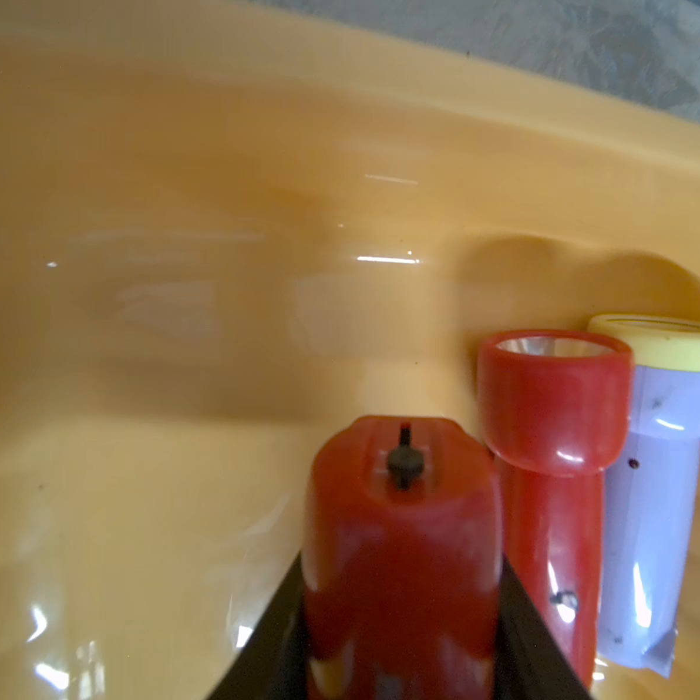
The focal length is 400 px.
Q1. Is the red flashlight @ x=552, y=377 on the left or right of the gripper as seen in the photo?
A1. Right.

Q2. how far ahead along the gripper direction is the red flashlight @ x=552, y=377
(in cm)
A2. ~2.5 centimetres.

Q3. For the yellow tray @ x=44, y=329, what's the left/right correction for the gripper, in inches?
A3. Left 3.4 inches.

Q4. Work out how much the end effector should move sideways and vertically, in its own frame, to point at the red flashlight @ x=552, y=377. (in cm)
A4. Right 3.7 centimetres and up 3.4 centimetres.

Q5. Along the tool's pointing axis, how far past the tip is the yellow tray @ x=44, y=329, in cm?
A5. ~2.2 centimetres.

